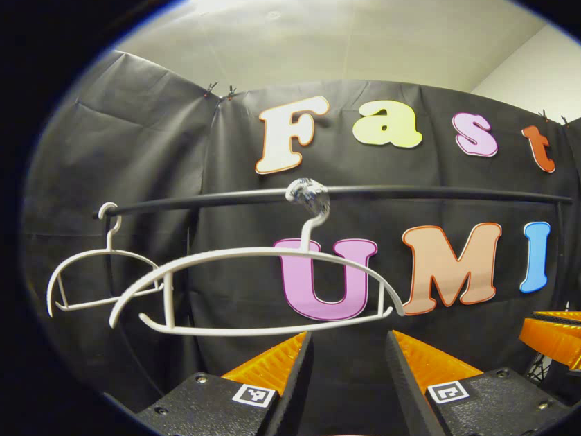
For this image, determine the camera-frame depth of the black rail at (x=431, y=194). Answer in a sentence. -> It's roughly 22.0 centimetres from the lens.
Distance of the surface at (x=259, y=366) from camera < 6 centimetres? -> No.
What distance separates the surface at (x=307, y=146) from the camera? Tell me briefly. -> Somewhere near 68.2 centimetres.
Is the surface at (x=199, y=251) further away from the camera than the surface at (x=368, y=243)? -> Yes.
